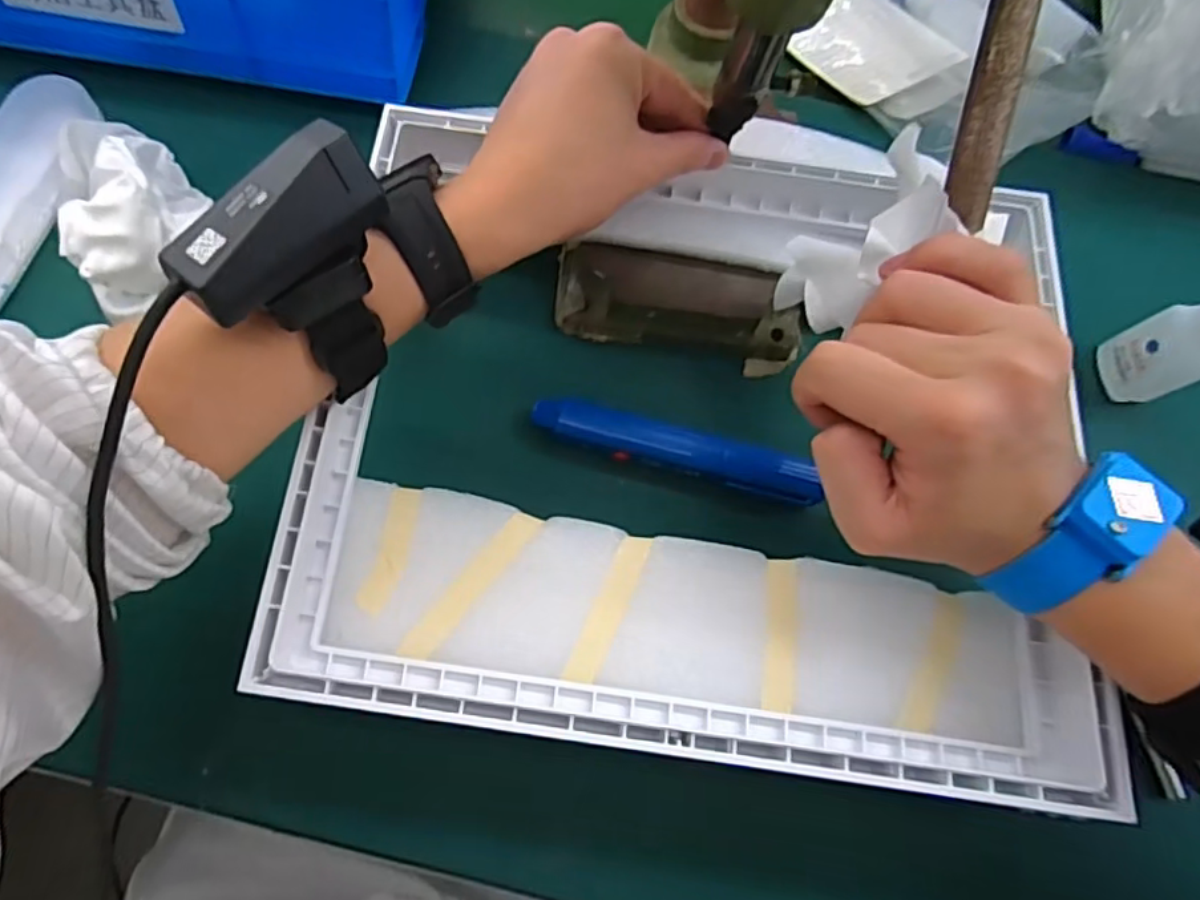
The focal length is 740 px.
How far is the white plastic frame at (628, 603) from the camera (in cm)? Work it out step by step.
Endpoints: (265, 568), (1113, 693)
Actual size ≈ 38.1 cm
Size in pixels = √((1113 - 265)² + (693 - 568)²) = 857 px
Depth = focal length · actual size / size in pixels = 740 · 38.1 / 857 = 32.9 cm
